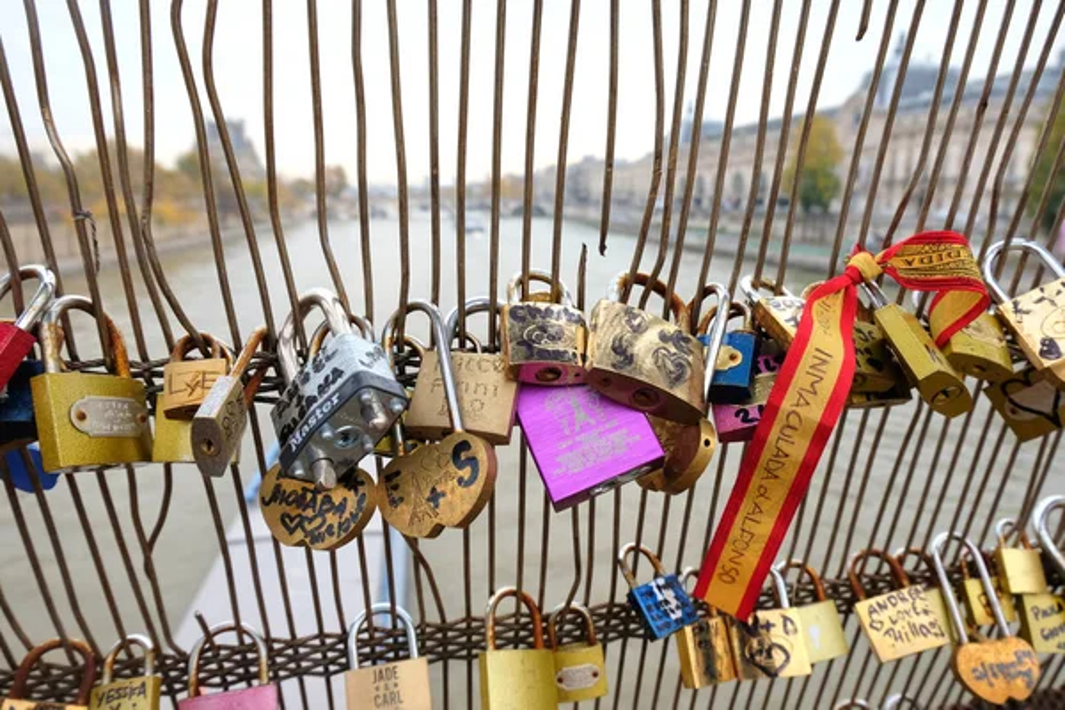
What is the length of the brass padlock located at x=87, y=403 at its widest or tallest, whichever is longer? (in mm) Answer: ~59 mm.
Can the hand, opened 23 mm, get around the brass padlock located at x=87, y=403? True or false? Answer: False.
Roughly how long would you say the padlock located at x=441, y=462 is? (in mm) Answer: ~81 mm.
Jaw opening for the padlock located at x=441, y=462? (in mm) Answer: ~38 mm.
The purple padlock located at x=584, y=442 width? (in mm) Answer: ~54 mm.
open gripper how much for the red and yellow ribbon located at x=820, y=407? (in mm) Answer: ~28 mm.
